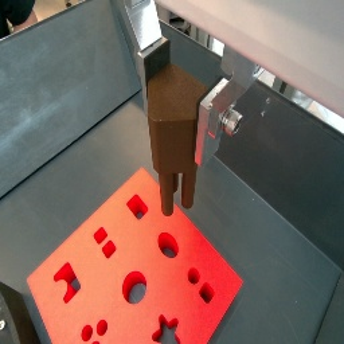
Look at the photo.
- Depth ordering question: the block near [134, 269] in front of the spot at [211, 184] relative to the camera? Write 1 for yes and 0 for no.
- 1
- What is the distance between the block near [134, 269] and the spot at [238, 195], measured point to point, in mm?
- roughly 237 mm
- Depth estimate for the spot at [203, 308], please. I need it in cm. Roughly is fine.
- roughly 29 cm
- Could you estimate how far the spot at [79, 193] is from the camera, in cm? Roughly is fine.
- roughly 44 cm
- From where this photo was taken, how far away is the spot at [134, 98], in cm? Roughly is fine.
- roughly 58 cm
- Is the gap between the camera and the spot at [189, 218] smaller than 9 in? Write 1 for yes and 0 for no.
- 0
